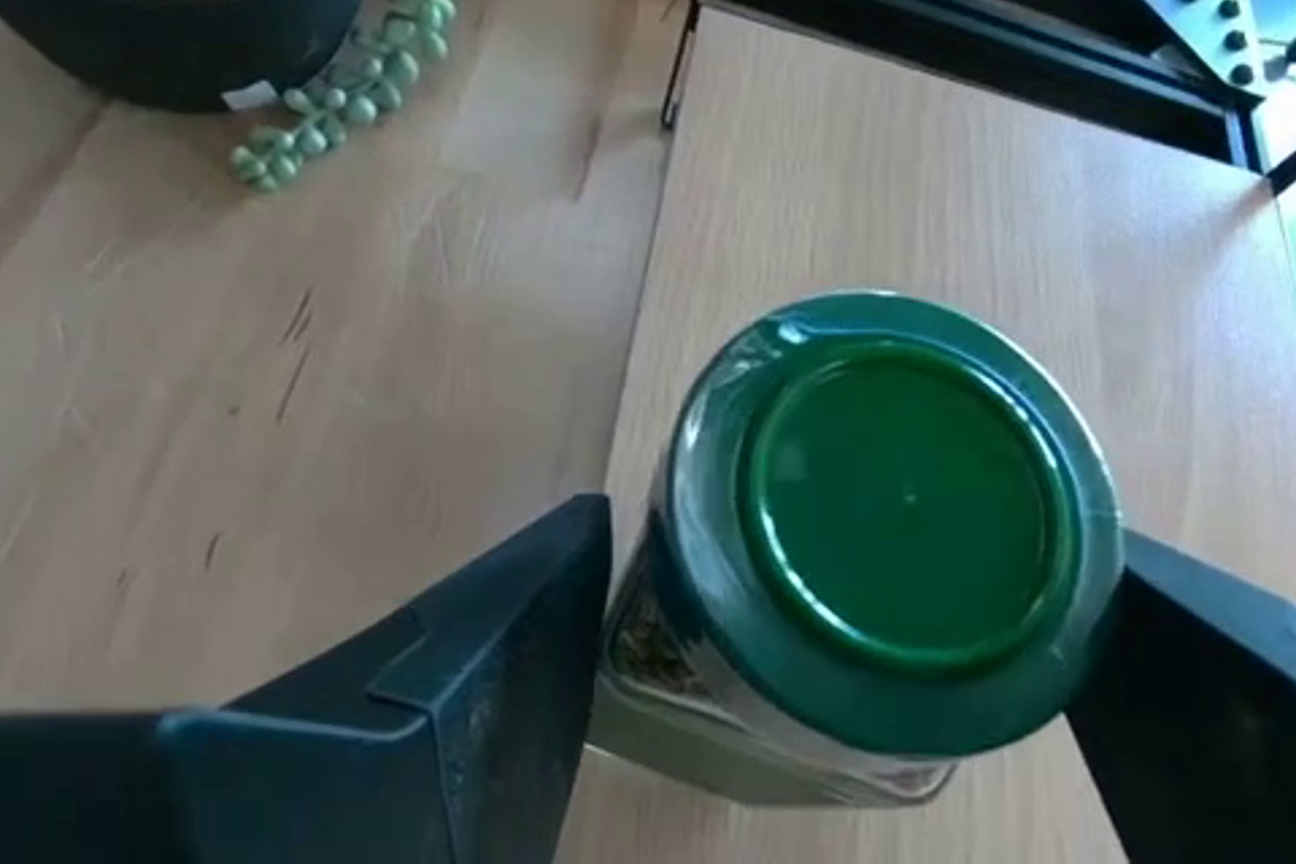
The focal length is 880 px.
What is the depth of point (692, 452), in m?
0.082
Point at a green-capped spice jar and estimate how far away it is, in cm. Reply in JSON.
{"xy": [851, 630], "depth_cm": 7.6}
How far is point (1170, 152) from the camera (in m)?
0.280
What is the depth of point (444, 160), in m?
0.261
